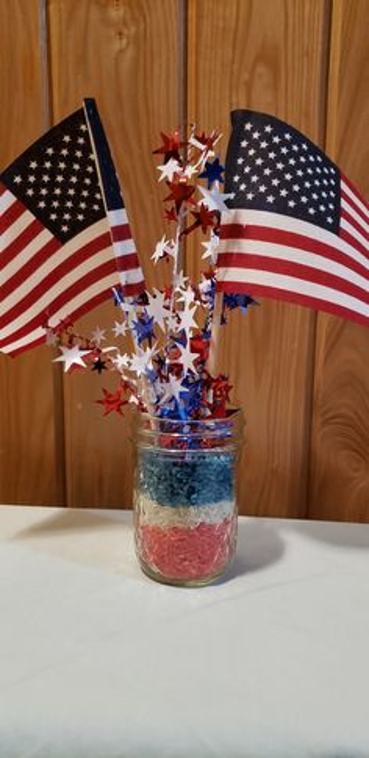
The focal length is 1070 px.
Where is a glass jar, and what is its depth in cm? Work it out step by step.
Location: (186, 497)
Opposite edges: (182, 585), (189, 421)
Apparent size = √((189 − 182)² + (585 − 421)²) = 164 px
True size ≈ 10.2 cm
Distance from the camera = focal length × true size / apparent size = 1070 × 10.2 / 164 = 66.5 cm
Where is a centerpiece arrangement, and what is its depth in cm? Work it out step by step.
Location: (174, 383)
Opposite edges: (171, 136), (177, 583)
Apparent size = √((177 − 171)² + (583 − 136)²) = 447 px
True size ≈ 27.8 cm
Distance from the camera = focal length × true size / apparent size = 1070 × 27.8 / 447 = 66.5 cm
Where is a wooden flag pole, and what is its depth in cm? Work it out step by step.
Location: (214, 333)
Opposite edges: (211, 375), (219, 293)
Apparent size = √((219 − 211)² + (375 − 293)²) = 82 px
True size ≈ 5.2 cm
Distance from the camera = focal length × true size / apparent size = 1070 × 5.2 / 82 = 67.9 cm
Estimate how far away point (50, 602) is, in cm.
65.7
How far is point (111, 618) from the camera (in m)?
0.639
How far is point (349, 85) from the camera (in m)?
0.755
